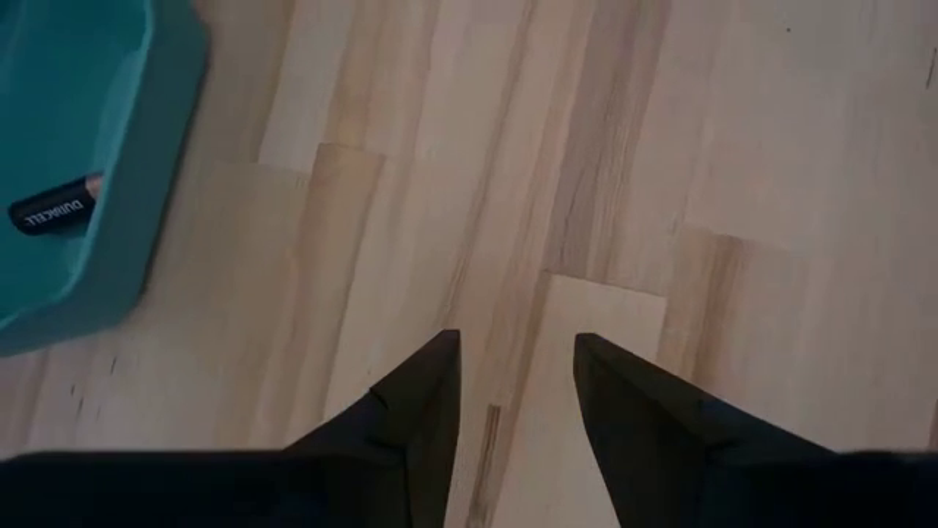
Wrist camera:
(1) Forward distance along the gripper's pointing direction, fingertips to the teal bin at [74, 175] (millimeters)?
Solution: 90
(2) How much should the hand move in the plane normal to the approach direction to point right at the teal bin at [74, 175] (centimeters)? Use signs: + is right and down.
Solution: (-16.9, -2.6)
